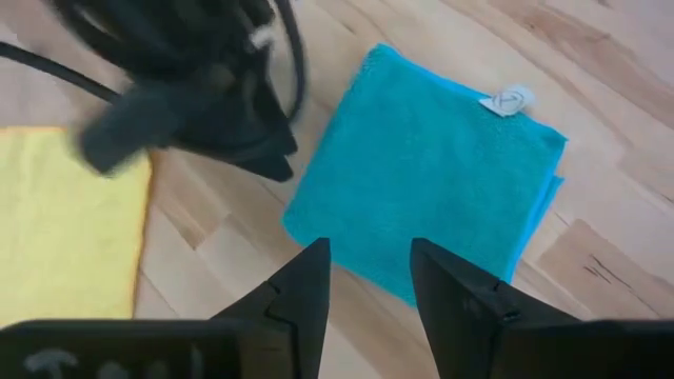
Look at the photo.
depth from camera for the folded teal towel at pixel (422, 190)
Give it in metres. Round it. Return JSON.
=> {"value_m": 0.25}
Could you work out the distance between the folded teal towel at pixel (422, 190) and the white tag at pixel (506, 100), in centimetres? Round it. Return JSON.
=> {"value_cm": 9}
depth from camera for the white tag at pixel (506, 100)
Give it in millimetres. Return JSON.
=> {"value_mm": 248}
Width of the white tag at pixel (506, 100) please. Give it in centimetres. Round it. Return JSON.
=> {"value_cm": 2}
